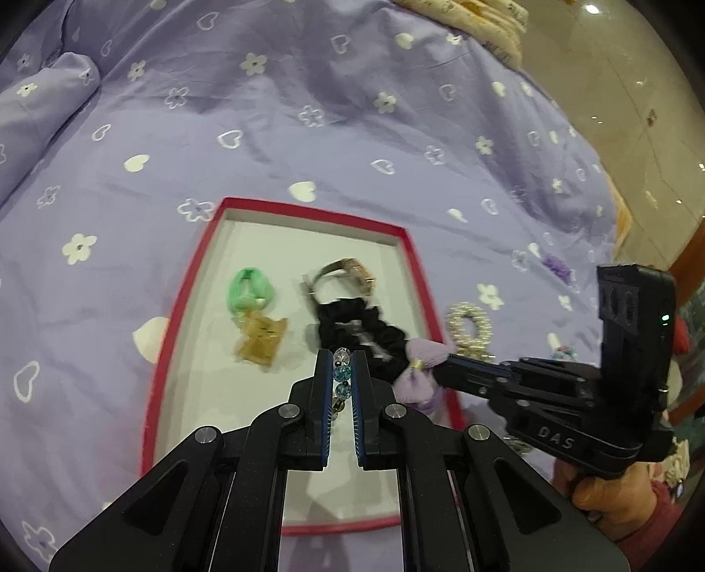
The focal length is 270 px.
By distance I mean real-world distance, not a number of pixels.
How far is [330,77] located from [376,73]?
0.289ft

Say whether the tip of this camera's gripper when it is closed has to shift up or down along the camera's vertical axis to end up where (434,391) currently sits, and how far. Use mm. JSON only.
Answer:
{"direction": "down", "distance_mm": 32}

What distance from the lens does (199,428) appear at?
67 millimetres

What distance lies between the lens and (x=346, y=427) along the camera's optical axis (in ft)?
0.575

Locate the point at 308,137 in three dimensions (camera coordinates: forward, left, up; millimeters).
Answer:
(372, 50, 234)

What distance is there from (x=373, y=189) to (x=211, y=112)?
287mm

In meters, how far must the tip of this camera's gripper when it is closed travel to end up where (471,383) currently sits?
0.087

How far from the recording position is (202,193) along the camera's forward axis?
0.275 meters

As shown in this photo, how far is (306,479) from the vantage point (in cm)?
14.6

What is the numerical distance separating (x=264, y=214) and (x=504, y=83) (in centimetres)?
59.9

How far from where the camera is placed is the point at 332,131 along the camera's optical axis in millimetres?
394

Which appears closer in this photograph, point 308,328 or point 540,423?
point 540,423

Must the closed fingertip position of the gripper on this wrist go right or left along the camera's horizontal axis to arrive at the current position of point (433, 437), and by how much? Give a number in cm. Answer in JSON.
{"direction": "right", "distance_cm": 2.6}

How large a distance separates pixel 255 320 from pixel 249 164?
0.249 metres

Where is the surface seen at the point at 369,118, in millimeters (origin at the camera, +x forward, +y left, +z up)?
(410, -50, 302)

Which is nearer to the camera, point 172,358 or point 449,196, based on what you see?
point 172,358

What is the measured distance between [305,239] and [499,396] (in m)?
0.236

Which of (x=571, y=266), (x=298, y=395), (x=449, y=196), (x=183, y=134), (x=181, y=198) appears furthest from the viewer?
(x=571, y=266)

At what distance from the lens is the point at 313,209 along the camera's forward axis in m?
0.287

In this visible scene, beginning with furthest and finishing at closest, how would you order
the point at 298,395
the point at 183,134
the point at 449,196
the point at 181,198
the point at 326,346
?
the point at 449,196 → the point at 183,134 → the point at 181,198 → the point at 326,346 → the point at 298,395

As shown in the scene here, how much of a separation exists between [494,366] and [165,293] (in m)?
0.254

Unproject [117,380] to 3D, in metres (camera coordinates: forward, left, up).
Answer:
(0.138, 0.160, -0.065)

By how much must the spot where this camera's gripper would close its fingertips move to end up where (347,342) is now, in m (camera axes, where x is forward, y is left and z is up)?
(0.077, -0.006, -0.006)

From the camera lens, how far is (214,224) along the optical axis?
239 millimetres

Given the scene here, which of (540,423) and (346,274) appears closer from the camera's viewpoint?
(540,423)

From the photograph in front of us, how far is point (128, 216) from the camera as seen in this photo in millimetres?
220

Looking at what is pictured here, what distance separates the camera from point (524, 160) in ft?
1.533
